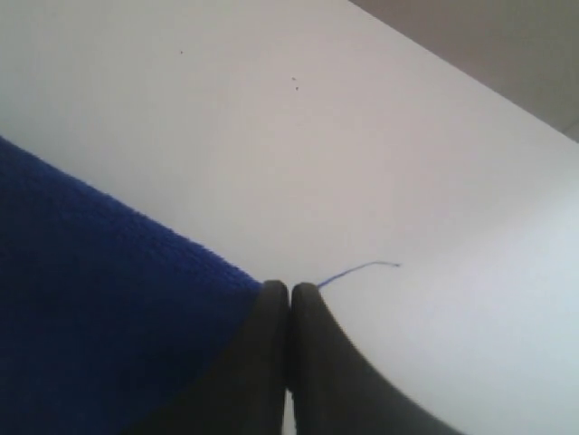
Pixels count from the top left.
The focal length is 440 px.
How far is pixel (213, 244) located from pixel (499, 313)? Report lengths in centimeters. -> 14.4 cm
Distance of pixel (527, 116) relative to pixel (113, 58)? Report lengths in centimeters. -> 26.1 cm
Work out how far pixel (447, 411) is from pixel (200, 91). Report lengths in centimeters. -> 18.4 cm
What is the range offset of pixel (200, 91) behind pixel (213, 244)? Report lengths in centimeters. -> 3.5 cm
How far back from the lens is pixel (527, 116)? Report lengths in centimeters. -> 30.3 cm
